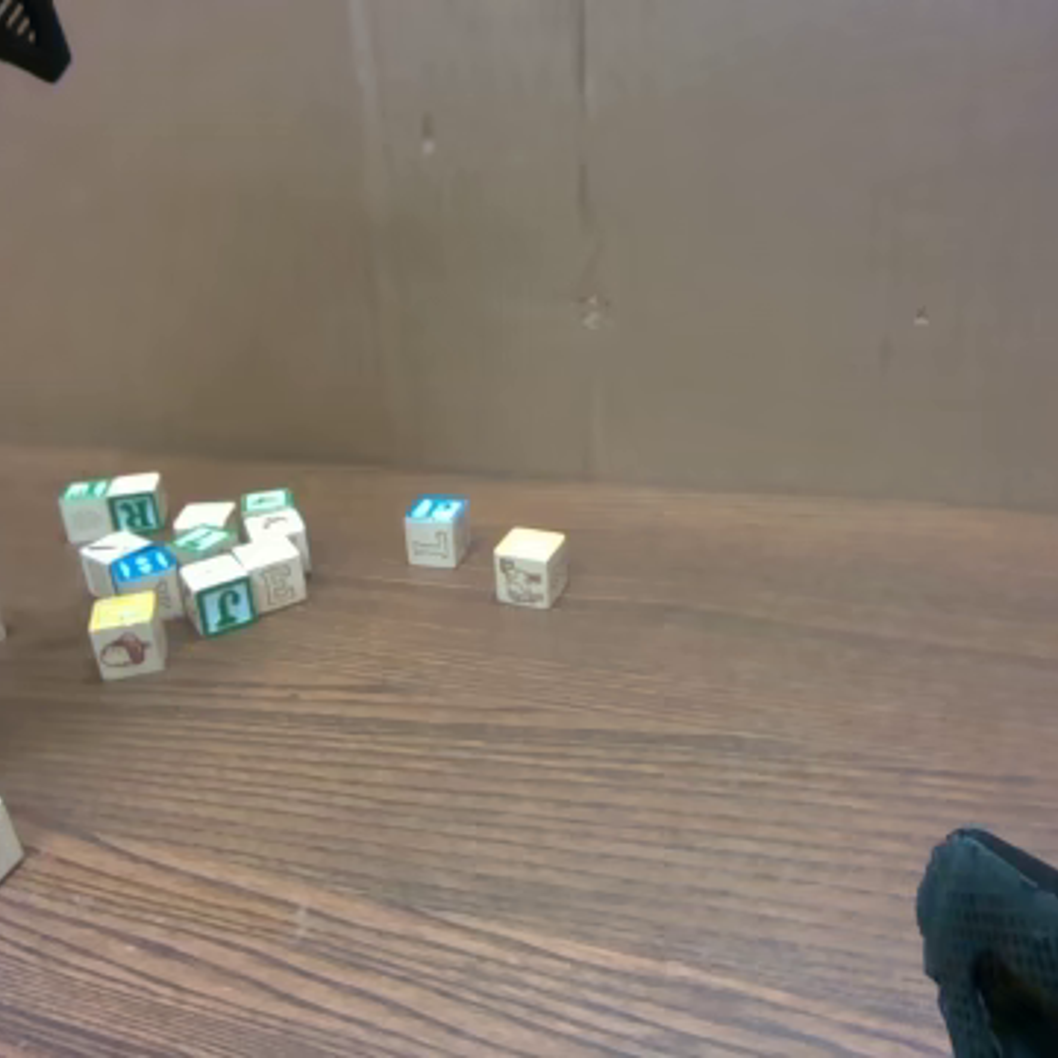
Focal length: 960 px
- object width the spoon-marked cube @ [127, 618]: 0.035 m
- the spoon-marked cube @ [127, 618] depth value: 0.463 m
